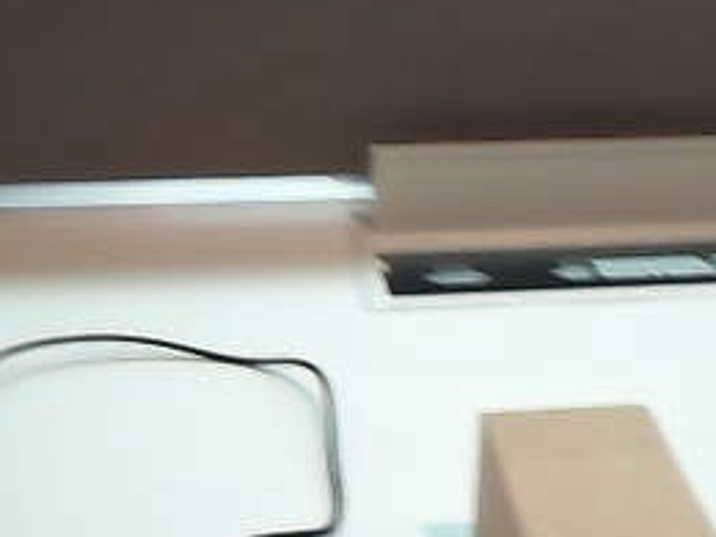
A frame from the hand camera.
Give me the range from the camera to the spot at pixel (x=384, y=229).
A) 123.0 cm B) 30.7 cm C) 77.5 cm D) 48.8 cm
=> C
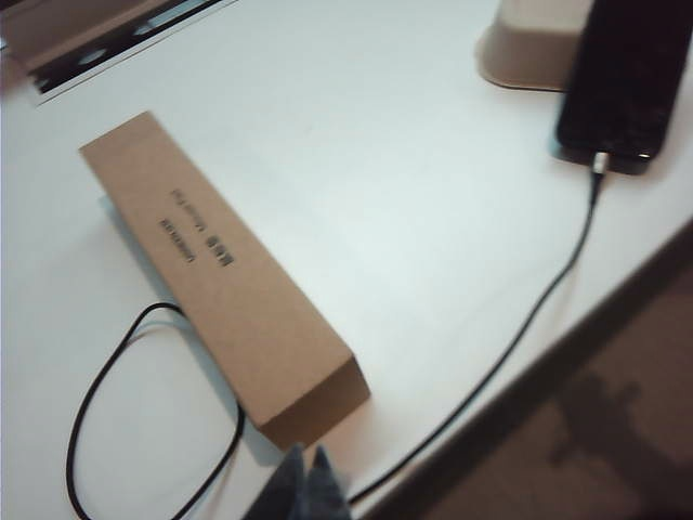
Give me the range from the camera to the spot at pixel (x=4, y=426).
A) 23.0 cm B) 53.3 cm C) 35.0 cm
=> C
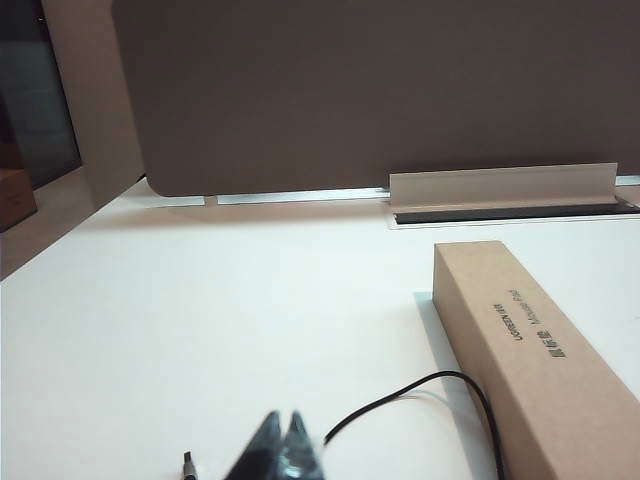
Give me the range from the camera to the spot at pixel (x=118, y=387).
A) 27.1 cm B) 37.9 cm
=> B
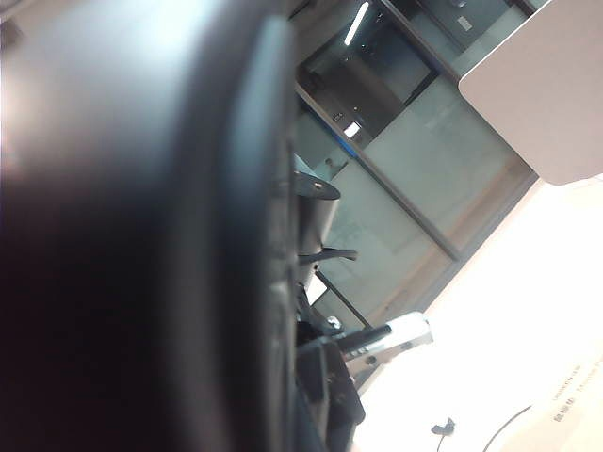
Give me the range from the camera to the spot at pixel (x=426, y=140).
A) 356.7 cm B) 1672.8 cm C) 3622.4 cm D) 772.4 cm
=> A
